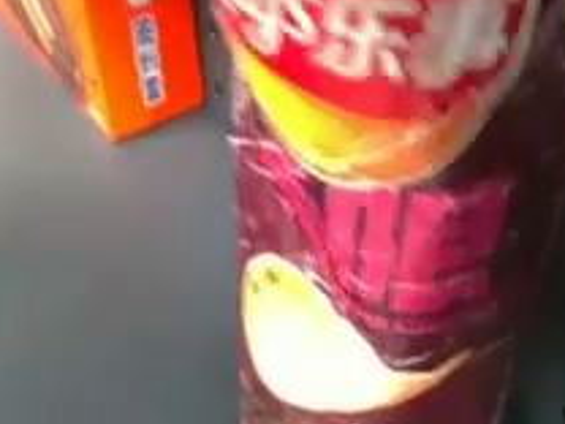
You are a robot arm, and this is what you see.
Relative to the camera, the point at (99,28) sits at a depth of 30.5 cm.
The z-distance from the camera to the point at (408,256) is 14.8 cm.
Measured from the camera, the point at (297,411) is 18.8 cm away.
